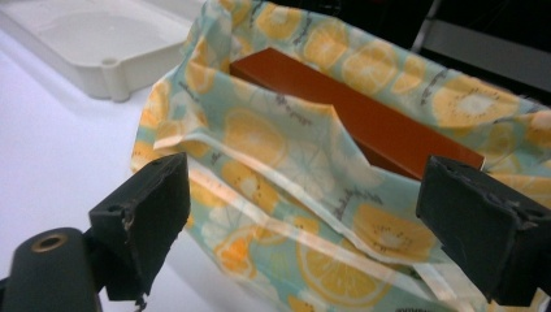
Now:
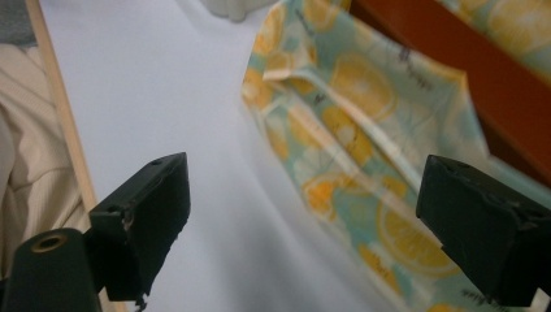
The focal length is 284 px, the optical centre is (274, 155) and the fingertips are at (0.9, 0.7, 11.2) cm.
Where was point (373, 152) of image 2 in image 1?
[279, 197]
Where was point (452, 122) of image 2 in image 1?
[336, 147]
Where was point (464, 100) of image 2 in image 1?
[338, 124]
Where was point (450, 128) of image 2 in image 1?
[335, 153]
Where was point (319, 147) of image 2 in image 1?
[224, 204]
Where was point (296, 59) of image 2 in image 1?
[186, 124]
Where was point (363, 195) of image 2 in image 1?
[279, 242]
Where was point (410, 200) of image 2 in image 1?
[325, 234]
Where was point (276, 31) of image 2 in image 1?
[162, 104]
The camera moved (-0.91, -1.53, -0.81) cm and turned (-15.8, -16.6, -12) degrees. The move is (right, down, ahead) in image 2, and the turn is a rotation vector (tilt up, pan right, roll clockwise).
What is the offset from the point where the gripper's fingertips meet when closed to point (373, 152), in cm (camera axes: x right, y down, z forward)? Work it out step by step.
Match in image 1: (279, 197)
Lens distortion: small
Corrected for the turn = (279, 197) rotated by (15.8, 16.6, 12) degrees = (363, 127)
Disparity in y = 127 - 152 = -25 px
Pixels from centre = 127 - 155 = -28 px
Depth = (focal length * move down - pixels from centre * move ahead) / disparity = (284 * (-1.53) - (-28) * (-0.81)) / (-25) = (-434.52 - 22.68) / (-25) = -457.2 / (-25) = 18.3 cm
Right of the camera = (x - centre x) * depth / focal length = (373 - 274) * 18.3 / 284 = 6.4 cm
Down from the camera = (y - centre y) * depth / focal length = (152 - 155) * 18.3 / 284 = -0.2 cm
Offset = (right, down, depth) - fingertips = (6.4, -0.2, 18.3) - (0.9, 0.7, 11.2) = (5.5, -0.9, 7.1) cm
Between the fingers? no
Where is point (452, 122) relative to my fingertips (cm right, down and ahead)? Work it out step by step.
Match in image 1: (336, 147)
Lens distortion: small
Corrected for the turn = (336, 147) rotated by (15.8, 16.6, 12) degrees = (445, 85)
Disparity in y = 85 - 122 = -37 px
Pixels from centre = 85 - 155 = -70 px
Depth = (focal length * move down - pixels from centre * move ahead) / disparity = (284 * (-1.53) - (-70) * (-0.81)) / (-37) = (-434.52 - 56.7) / (-37) = -491.22 / (-37) = 13.3 cm
Right of the camera = (x - centre x) * depth / focal length = (452 - 274) * 13.3 / 284 = 8.3 cm
Down from the camera = (y - centre y) * depth / focal length = (122 - 155) * 13.3 / 284 = -1.5 cm
Offset = (right, down, depth) - fingertips = (8.3, -1.5, 13.3) - (0.9, 0.7, 11.2) = (7.4, -2.2, 2.1) cm
Between the fingers? no
